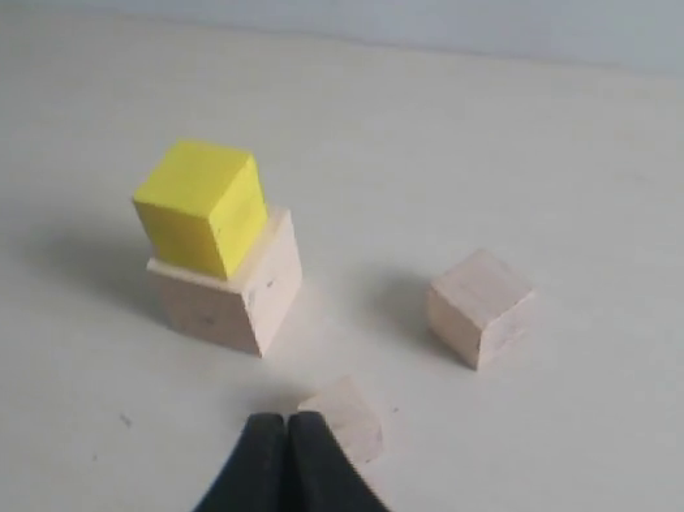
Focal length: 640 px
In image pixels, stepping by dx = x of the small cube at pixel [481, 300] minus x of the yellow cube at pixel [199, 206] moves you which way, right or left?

right

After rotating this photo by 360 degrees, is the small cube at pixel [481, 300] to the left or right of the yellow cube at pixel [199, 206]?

right

